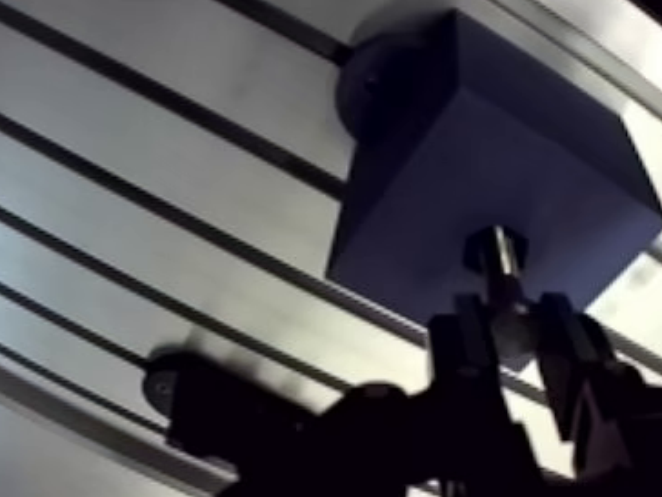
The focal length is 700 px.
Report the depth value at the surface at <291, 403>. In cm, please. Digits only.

35.8

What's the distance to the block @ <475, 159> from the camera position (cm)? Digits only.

18.1

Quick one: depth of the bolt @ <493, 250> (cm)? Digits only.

18.7

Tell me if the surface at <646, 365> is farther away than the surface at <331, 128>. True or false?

true

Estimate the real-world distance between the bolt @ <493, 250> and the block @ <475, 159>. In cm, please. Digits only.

2.6

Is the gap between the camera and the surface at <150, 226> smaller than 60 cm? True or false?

true

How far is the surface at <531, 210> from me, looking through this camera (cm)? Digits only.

18.6

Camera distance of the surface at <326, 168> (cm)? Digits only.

27.1

